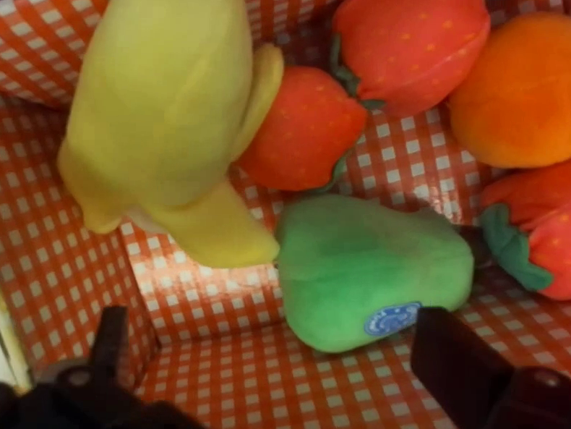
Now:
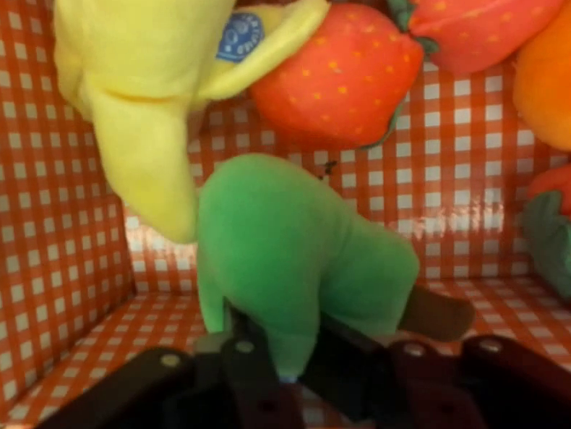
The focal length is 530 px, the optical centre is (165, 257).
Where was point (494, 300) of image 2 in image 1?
[472, 299]
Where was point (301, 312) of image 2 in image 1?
moved
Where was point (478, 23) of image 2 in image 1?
[412, 92]
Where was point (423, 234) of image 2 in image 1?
hidden
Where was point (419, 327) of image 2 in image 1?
hidden
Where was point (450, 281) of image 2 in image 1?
hidden
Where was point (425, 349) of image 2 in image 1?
on the gripper
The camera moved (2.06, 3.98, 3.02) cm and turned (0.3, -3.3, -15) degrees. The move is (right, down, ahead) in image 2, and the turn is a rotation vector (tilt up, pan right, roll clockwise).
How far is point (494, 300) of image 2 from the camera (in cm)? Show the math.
Match in image 1: (472, 299)
Lens distortion: small
Corrected for the turn = (472, 299) rotated by (-0.3, 3.3, 15) degrees = (491, 388)
Shift in y = 388 - 300 = 88 px
Pixels from centre = 388 - 257 = 131 px
Depth = (focal length · move down - pixels from centre · move ahead) / shift = (530 · 3.98 - 131 · 3.02) / 88 = (2109.4 - 395.62) / 88 = 1713.78 / 88 = 19.5 cm
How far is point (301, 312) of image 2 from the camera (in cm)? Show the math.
Match in image 1: it moved, so can't triangulate
Estimated depth ≈ 14.1 cm
